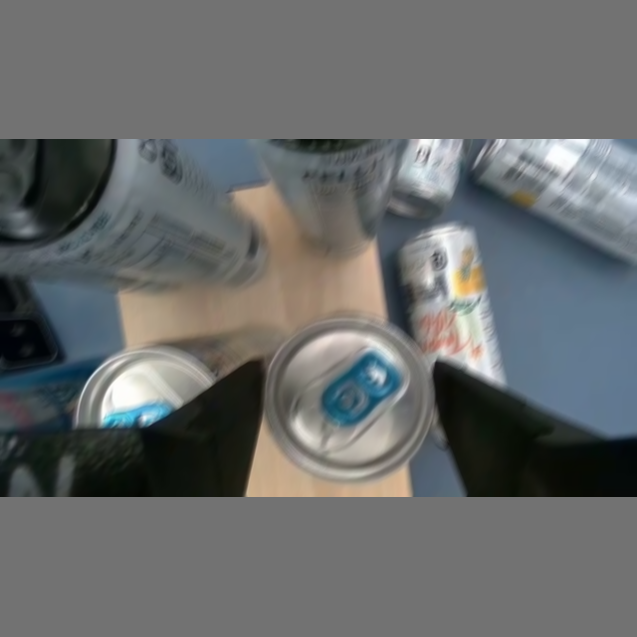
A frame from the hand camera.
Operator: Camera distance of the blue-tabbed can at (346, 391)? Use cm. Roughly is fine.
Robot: 10 cm
